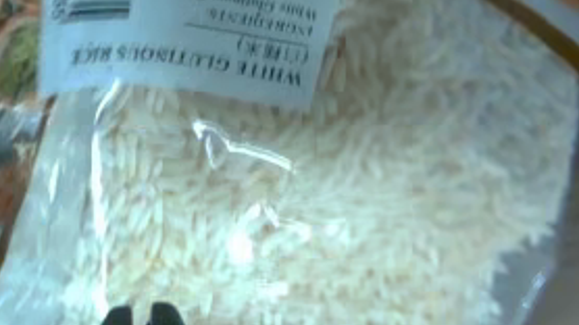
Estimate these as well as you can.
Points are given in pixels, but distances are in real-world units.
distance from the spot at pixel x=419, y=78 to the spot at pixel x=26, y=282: 73 mm.
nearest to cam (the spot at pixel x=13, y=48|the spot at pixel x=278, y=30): The spot at pixel x=13, y=48.
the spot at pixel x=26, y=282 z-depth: 106 mm.
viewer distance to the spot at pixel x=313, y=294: 136 mm.
